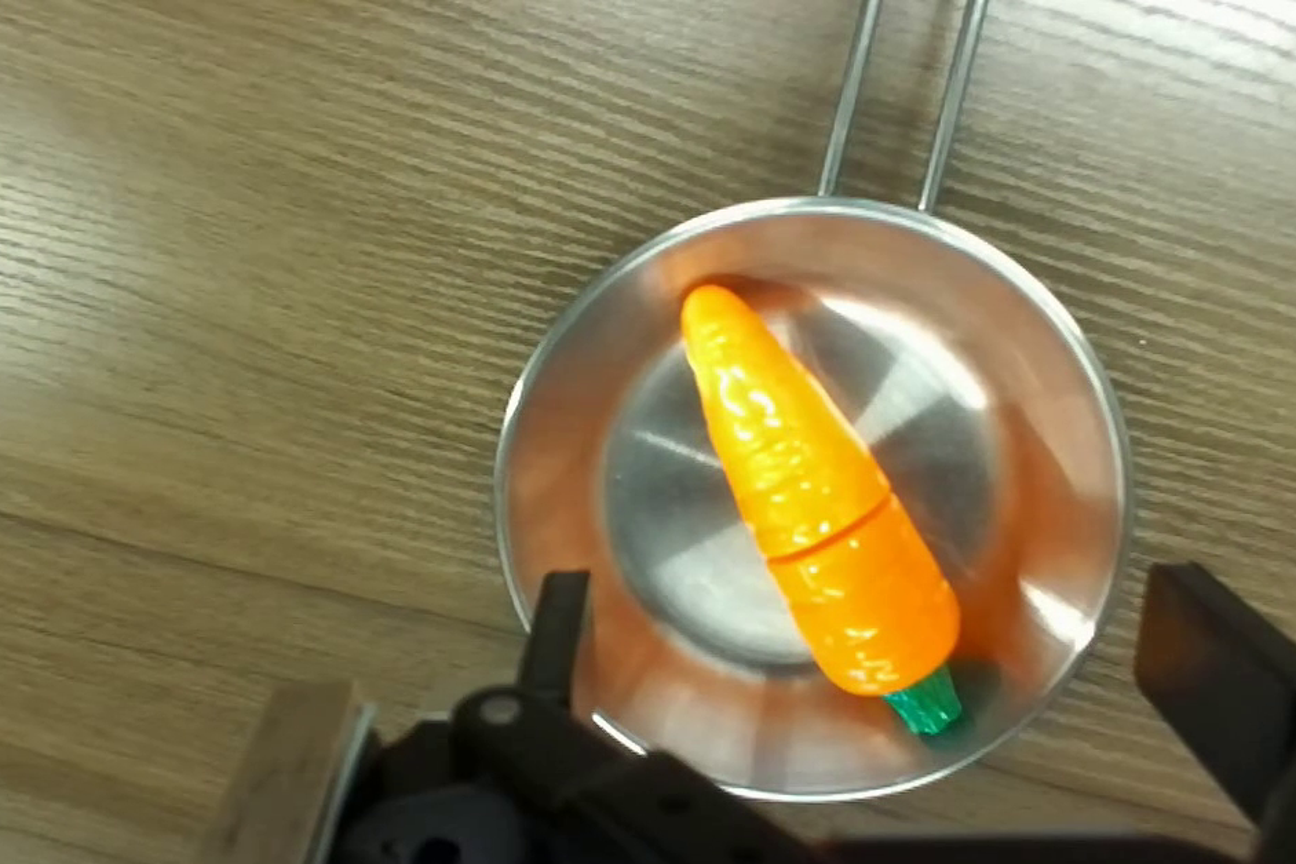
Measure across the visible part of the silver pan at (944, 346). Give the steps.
Physical size ≈ 13.0 cm
Edges: (497, 520), (1080, 331)
Size in pixels = √((1080 - 497)² + (520 - 331)²) = 613 px
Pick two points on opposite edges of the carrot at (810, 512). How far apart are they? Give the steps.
Physical size ≈ 3.1 cm
Edges: (757, 543), (881, 472)
Size in pixels = √((881 - 757)² + (543 - 472)²) = 143 px
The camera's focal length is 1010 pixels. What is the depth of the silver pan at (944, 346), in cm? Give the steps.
Depth = focal length · physical size / size in pixels = 1010 · 13.0 / 613 = 21.4 cm
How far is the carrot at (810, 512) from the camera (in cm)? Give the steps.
Depth = focal length · physical size / size in pixels = 1010 · 3.1 / 143 = 21.9 cm
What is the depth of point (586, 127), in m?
0.225
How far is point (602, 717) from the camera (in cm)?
23.6
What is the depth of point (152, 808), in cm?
29.1
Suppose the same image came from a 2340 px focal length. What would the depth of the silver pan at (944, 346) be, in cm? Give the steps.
Depth = focal length · physical size / size in pixels = 2340 · 13.0 / 613 = 49.6 cm
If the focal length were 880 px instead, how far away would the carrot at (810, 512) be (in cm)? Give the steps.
Depth = focal length · physical size / size in pixels = 880 · 3.1 / 143 = 19.1 cm
